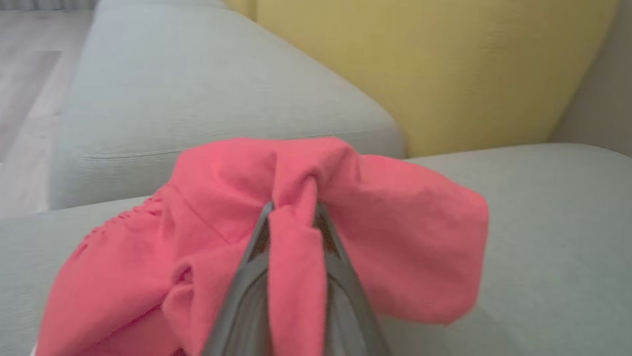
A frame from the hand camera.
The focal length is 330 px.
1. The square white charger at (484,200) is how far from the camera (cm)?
No square white charger in view, so I can't say.
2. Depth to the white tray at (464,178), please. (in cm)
I don't see any white tray in this image.
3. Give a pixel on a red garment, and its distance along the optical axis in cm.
(400,229), 12 centimeters
